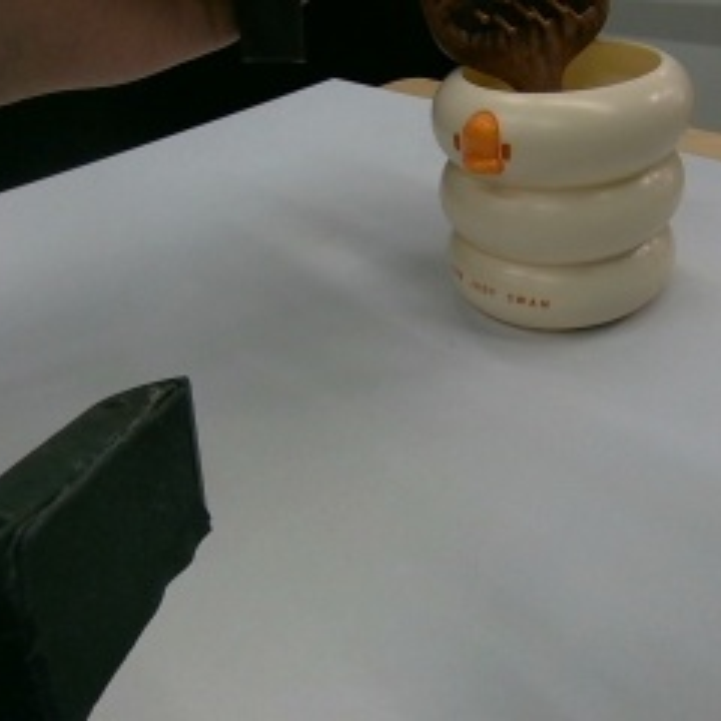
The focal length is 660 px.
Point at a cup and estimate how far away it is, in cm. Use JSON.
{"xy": [560, 193], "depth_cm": 24.5}
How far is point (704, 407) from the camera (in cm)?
24.0
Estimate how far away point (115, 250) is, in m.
0.388
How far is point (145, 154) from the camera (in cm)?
52.5
